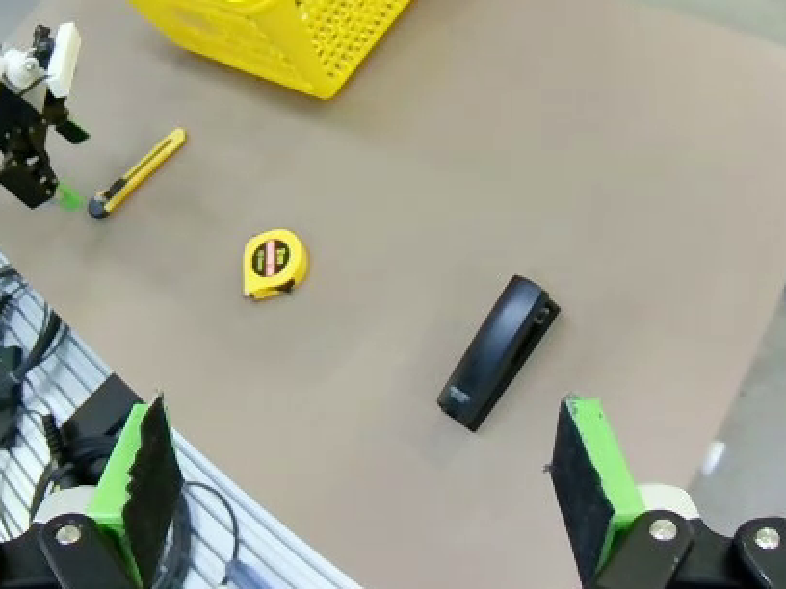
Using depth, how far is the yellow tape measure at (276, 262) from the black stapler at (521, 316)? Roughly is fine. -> The distance is about 238 mm.
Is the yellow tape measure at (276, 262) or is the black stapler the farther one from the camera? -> The yellow tape measure sits farther back.
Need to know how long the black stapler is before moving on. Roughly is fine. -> I'd put the black stapler at 113 mm.
